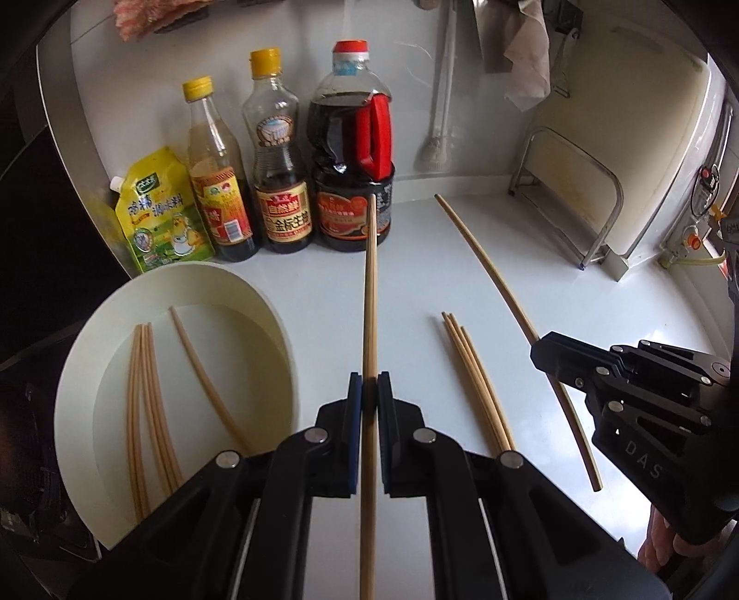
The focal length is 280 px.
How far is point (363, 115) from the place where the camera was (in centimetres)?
23.8

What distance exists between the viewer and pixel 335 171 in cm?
27.9

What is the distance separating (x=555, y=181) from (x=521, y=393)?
364mm

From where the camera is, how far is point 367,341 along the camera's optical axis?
13.7 cm

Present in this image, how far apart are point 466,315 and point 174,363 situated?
12.85 inches

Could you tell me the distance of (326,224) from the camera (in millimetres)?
340

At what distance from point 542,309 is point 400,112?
333 millimetres

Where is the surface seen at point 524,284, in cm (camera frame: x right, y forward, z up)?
(21.4, 34.6, 3.4)

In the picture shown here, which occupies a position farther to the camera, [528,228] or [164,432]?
[528,228]

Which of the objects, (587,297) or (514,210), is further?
(514,210)

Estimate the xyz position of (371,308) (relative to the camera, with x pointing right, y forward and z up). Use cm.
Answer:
(0.1, 14.6, 0.1)

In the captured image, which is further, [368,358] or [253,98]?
[253,98]

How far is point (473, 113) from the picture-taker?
34.5 centimetres

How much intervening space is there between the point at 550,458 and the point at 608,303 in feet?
0.927

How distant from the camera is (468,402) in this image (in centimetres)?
25.3

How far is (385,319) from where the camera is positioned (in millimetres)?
308

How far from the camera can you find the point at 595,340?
29.4 centimetres

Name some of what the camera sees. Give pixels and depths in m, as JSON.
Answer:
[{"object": "long bamboo chopstick", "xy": [370, 296], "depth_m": 0.149}, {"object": "metal rack", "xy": [573, 203], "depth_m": 0.352}, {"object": "yellow pouch", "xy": [157, 217], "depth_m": 0.293}]
